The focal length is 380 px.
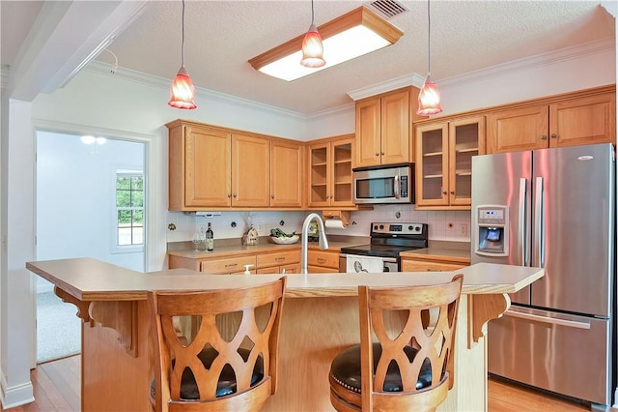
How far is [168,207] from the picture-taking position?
381 cm

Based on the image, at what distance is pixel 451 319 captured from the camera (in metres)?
1.29

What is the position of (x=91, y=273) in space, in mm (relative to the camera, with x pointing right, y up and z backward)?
(-893, -275, -1548)

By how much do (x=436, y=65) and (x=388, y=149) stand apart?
0.92m

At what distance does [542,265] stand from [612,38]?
180 cm

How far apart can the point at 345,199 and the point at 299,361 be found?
3095 mm

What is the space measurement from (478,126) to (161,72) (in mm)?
2917

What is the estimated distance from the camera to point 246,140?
413 centimetres

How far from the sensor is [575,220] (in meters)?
2.51

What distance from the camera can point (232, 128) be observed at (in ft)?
13.5

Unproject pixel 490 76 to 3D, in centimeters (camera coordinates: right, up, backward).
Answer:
(169, 120, -353)

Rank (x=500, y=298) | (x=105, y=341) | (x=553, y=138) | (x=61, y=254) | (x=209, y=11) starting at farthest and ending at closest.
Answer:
(x=61, y=254) > (x=553, y=138) > (x=209, y=11) > (x=105, y=341) > (x=500, y=298)

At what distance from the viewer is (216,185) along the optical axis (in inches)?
152

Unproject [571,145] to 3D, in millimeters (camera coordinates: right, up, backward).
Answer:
(1944, 448, -2799)

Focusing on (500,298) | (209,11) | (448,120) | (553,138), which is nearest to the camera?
(500,298)

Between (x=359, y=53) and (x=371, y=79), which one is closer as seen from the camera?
(x=359, y=53)

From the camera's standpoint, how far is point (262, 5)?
2.34 m

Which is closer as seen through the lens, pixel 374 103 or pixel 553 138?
pixel 553 138

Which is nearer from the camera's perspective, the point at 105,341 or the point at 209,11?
the point at 105,341

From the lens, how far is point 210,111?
163 inches

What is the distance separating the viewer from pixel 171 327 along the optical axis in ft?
3.49

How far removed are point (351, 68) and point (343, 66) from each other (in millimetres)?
96

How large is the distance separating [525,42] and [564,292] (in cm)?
188
